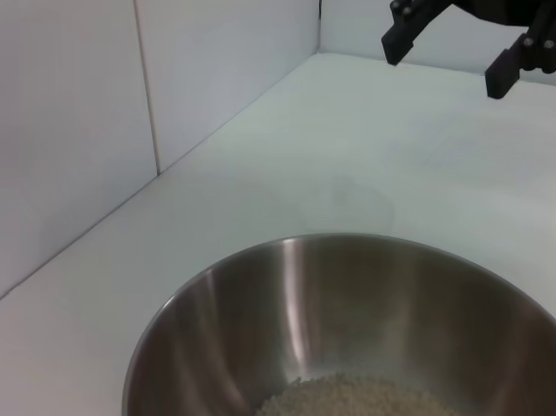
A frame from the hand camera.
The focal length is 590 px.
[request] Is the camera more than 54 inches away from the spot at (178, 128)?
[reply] Nope.
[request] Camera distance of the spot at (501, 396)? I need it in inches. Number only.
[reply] 13
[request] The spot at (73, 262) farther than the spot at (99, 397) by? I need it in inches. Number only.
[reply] 4
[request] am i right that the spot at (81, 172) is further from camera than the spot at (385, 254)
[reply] Yep.
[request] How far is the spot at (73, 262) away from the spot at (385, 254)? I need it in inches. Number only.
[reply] 10
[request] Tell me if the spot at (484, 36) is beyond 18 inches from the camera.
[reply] Yep.
